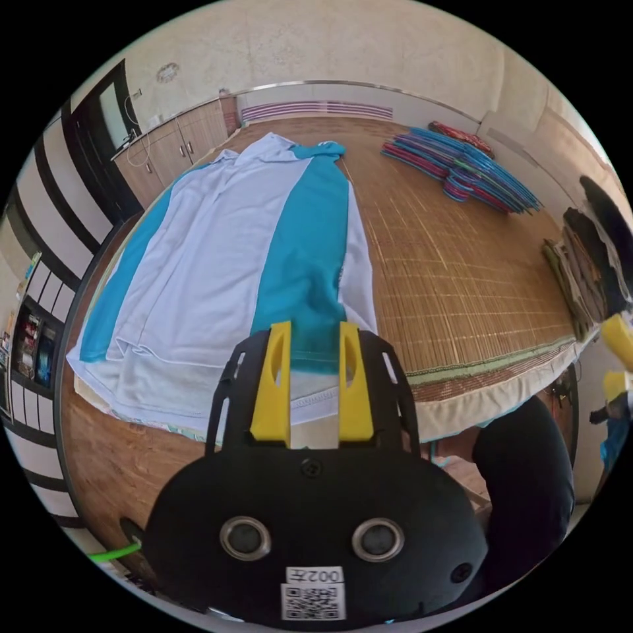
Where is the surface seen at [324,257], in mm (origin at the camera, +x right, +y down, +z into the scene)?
(7, -78, 219)

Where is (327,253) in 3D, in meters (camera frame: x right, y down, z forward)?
(0.011, -0.084, 0.222)

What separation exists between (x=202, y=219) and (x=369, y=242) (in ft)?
0.998

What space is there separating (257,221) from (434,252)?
27.4 cm

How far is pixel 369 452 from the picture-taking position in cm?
4.9

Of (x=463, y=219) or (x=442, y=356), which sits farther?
(x=463, y=219)

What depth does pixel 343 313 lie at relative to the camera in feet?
0.578

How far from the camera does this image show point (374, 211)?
0.268 metres

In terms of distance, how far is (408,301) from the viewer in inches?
7.56

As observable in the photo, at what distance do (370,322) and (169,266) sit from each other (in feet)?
0.997

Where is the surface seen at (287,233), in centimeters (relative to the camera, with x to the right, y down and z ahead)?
(-4.3, -12.3, 24.2)

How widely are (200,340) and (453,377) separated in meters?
0.264

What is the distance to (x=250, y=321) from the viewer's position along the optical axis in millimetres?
185

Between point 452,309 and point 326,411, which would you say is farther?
point 452,309

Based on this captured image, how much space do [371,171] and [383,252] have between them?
0.995ft

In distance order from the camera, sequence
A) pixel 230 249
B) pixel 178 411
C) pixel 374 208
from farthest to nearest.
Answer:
1. pixel 374 208
2. pixel 230 249
3. pixel 178 411

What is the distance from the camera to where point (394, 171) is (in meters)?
0.363

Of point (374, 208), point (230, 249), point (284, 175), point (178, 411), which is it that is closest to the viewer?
point (178, 411)

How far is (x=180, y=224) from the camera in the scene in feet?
0.929

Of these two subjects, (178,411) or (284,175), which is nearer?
(178,411)

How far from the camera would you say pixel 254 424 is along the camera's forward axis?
0.062 meters

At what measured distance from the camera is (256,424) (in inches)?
2.46

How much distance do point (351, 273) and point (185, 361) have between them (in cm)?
20.5
